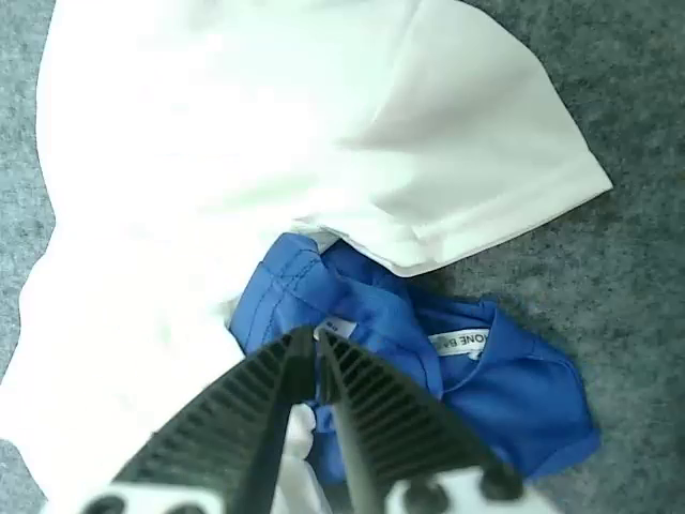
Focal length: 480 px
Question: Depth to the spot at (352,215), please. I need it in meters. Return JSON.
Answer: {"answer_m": 0.170}

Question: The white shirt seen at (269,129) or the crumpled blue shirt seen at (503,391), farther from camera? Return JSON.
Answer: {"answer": "crumpled blue shirt"}

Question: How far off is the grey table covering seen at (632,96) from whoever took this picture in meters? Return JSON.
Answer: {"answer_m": 0.186}

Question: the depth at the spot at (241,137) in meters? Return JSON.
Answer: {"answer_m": 0.180}

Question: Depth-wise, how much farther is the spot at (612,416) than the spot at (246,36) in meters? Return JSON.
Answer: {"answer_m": 0.045}

